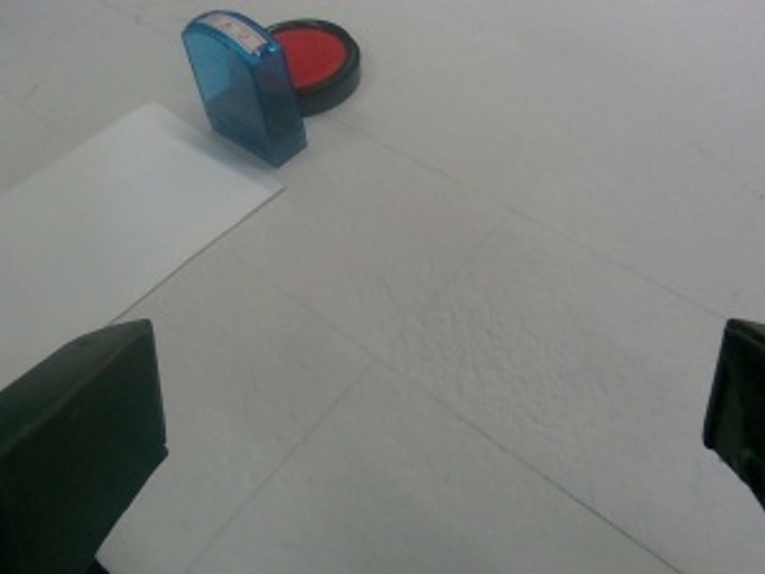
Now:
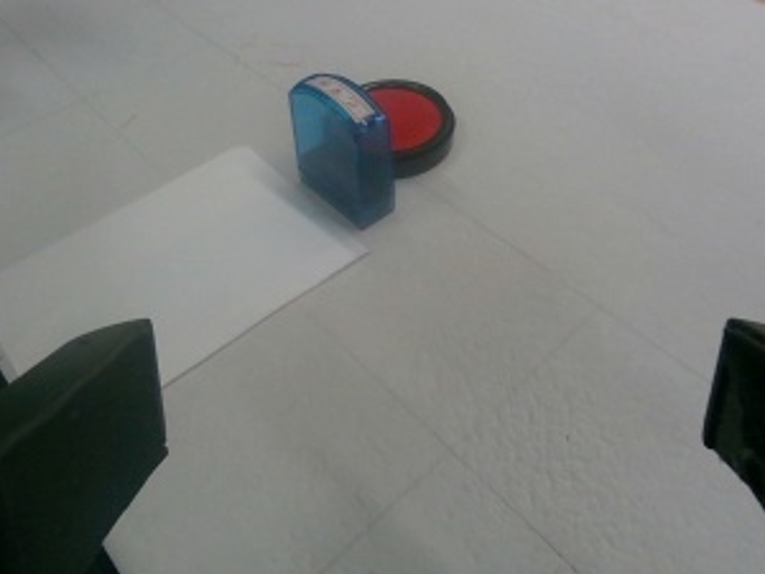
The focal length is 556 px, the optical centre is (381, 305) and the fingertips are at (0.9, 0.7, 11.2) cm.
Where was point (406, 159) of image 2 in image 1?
[315, 94]
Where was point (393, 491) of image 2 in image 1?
[325, 402]
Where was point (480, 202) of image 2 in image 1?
[392, 128]
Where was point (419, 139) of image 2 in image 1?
[325, 72]
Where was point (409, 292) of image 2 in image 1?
[327, 219]
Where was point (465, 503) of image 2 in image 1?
[395, 404]
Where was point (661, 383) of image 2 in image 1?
[575, 271]
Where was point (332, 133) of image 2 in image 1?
[230, 70]
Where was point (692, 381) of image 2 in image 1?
[604, 266]
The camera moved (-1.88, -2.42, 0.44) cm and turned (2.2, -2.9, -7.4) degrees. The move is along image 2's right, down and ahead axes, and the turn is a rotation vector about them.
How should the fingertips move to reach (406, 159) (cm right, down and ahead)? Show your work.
Match in image 1: (315, 94)
Lens distortion: small
Corrected for the turn = (315, 94) rotated by (-2.2, 2.9, 7.4) degrees = (370, 114)
Shift in y = 114 − 159 = -45 px
Pixels from centre = 114 − 305 = -191 px
Depth = (focal length × move down − pixels from centre × move ahead) / shift = (556 × (-2.42) − (-191) × 0.44) / (-45) = (-1345.52 − (-84.04)) / (-45) = -1261.48 / (-45) = 28.0 cm
Right of the camera = (x − centre x) × depth / focal length = (406 − 381) × 28.0 / 556 = 1.3 cm
Down from the camera = (y − centre y) × depth / focal length = (159 − 305) × 28.0 / 556 = -7.4 cm
Offset = (right, down, depth) − fingertips = (1.3, -7.4, 28.0) − (0.9, 0.7, 11.2) = (0.4, -8.1, 16.8) cm
If I closed now, would that point be between the fingertips? no
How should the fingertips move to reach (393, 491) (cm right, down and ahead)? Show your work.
Match in image 1: (325, 402)
Lens distortion: small
Corrected for the turn = (325, 402) rotated by (-2.2, 2.9, 7.4) degrees = (340, 417)
Shift in y = 417 − 491 = -74 px
Pixels from centre = 417 − 305 = 112 px
Depth = (focal length × move down − pixels from centre × move ahead) / shift = (556 × (-2.42) − 112 × 0.44) / (-74) = (-1345.52 − 49.28) / (-74) = -1394.8 / (-74) = 18.8 cm
Right of the camera = (x − centre x) × depth / focal length = (393 − 381) × 18.8 / 556 = 0.4 cm
Down from the camera = (y − centre y) × depth / focal length = (491 − 305) × 18.8 / 556 = 6.3 cm
Offset = (right, down, depth) − fingertips = (0.4, 6.3, 18.8) − (0.9, 0.7, 11.2) = (-0.5, 5.6, 7.6) cm
If I closed now, would that point be between the fingertips? no
